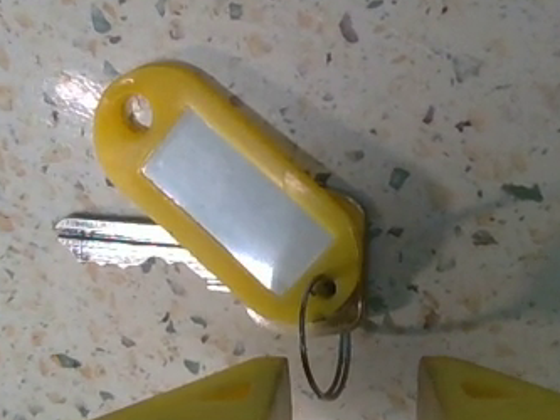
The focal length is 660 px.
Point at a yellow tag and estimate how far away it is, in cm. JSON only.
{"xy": [197, 165], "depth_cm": 10.1}
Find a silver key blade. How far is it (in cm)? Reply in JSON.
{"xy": [100, 239], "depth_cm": 11.0}
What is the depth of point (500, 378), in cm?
8.2
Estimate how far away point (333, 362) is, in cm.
10.6
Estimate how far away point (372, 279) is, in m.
0.102
